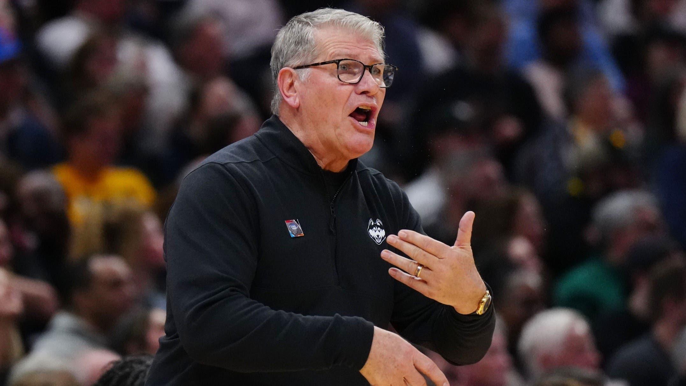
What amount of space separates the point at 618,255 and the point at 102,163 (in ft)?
11.0

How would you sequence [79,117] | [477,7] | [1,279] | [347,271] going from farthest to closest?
[477,7] → [79,117] → [1,279] → [347,271]

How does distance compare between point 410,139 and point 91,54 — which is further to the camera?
point 91,54

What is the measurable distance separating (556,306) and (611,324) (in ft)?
2.51

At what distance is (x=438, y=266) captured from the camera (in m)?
5.09

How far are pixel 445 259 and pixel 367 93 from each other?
61 centimetres

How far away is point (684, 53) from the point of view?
16969 millimetres

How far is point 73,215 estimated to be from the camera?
1195cm

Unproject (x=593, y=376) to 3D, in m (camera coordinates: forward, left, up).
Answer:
(8.66, -1.05, -0.77)

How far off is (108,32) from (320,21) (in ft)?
29.0

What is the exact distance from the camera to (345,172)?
5.67 meters

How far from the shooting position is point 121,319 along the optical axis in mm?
10227

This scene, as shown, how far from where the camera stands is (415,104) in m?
12.5

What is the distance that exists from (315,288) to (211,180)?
385mm

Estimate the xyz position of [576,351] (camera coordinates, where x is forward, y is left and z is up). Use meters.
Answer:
(10.83, -1.23, -0.83)

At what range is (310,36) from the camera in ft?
18.1

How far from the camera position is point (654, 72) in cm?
1709

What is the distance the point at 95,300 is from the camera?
10.6 m

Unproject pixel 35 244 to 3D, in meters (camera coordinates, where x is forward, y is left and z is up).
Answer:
(11.38, 1.69, -0.28)

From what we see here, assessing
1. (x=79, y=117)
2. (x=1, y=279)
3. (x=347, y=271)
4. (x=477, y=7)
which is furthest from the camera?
(x=477, y=7)

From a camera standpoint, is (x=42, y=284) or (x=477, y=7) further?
(x=477, y=7)

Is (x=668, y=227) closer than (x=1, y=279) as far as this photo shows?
No

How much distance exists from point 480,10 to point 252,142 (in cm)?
1054
